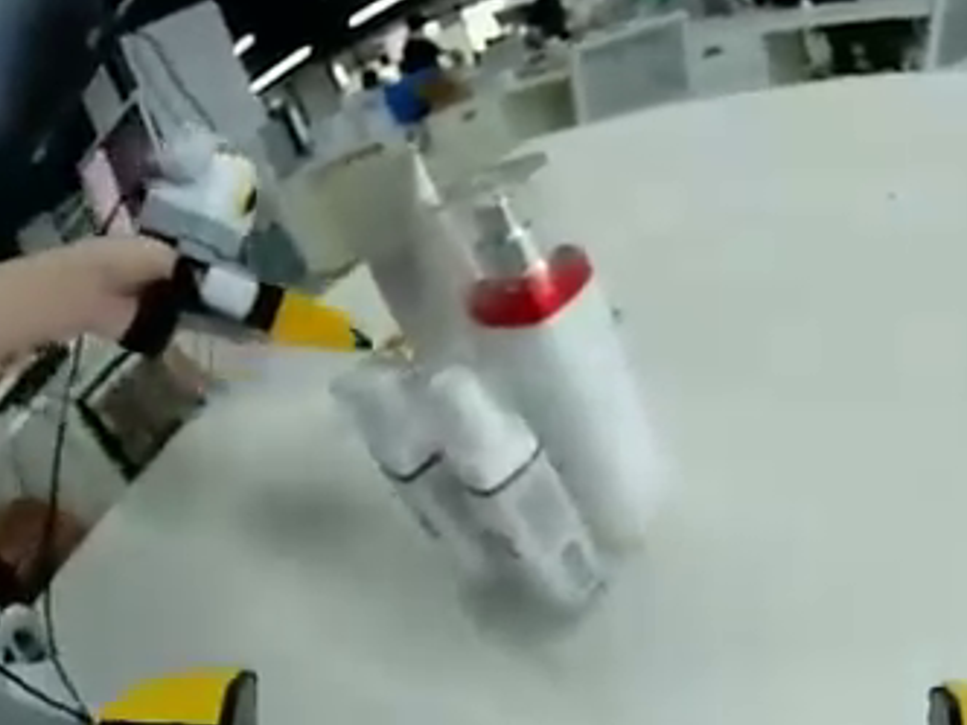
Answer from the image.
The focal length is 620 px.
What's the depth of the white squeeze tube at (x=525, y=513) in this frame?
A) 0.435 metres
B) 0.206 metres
B)
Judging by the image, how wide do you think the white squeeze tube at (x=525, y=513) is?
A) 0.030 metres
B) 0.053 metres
A)
